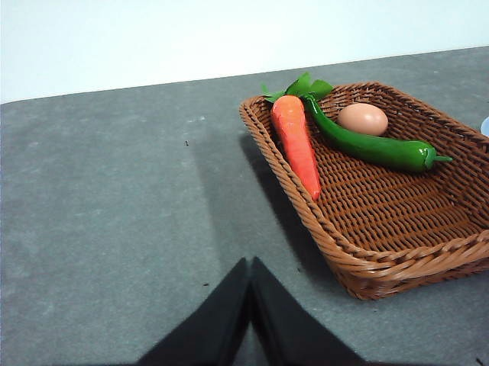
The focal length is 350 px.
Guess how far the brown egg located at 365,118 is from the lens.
Approximately 0.404 m
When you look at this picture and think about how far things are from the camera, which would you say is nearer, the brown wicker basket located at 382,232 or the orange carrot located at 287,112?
The brown wicker basket
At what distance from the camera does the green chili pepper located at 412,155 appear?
Approximately 0.336 m
